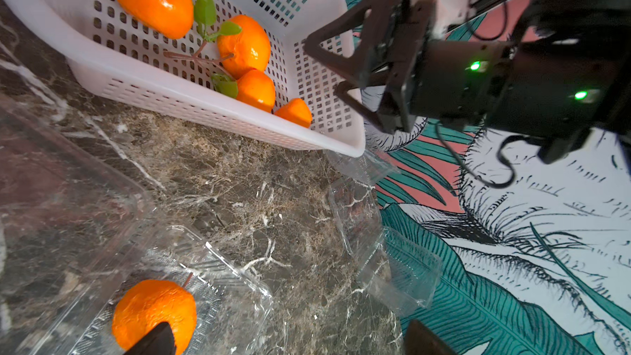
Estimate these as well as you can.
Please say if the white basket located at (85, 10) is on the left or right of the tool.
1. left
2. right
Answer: 1
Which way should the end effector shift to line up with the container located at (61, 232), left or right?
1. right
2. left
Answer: 2
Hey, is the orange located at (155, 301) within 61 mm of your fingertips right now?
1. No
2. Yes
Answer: 1
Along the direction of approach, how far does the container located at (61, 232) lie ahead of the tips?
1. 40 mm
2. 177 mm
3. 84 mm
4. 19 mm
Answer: 3
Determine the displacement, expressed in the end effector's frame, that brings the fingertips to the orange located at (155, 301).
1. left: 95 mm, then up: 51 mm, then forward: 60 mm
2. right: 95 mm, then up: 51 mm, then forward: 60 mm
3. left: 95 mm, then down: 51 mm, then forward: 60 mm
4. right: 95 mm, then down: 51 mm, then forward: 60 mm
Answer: 3
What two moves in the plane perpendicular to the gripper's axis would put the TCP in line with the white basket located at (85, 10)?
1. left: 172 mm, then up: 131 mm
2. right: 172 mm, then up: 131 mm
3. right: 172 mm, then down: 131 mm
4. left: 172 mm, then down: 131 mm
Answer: 1
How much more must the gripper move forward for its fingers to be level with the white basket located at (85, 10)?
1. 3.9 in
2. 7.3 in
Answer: 2
